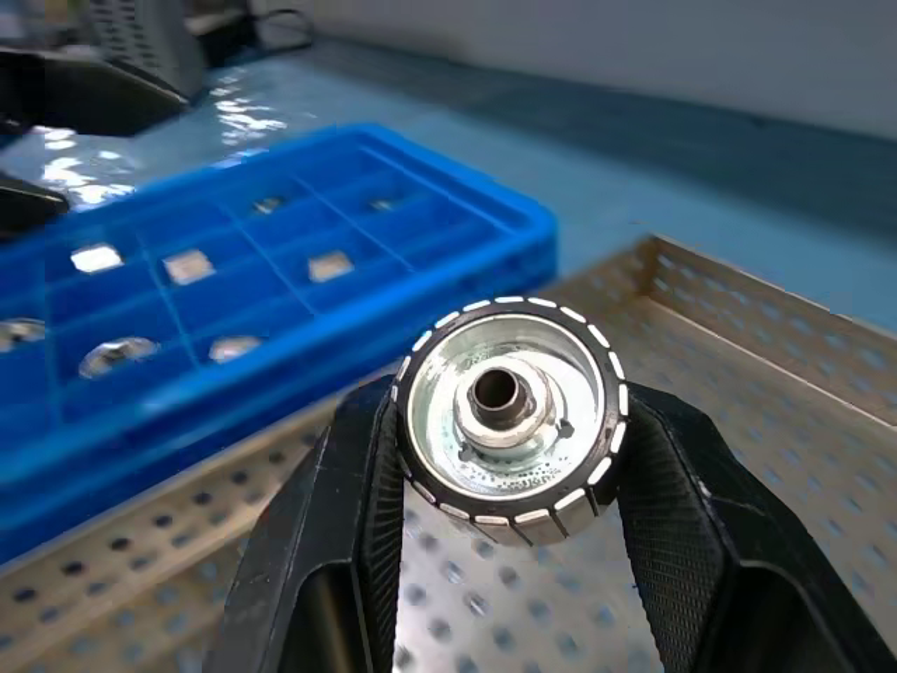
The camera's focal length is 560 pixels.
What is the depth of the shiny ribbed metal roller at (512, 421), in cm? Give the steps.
Physical size: about 3.4 cm
Endpoints: (402, 421), (625, 421)
Size in pixels = 625 - 402 = 223 px
Distance from the camera = focal length * physical size / size in pixels = 560 * 3.4 / 223 = 8.5 cm
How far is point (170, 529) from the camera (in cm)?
20.0
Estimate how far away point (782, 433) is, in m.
0.237
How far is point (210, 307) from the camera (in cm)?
30.9
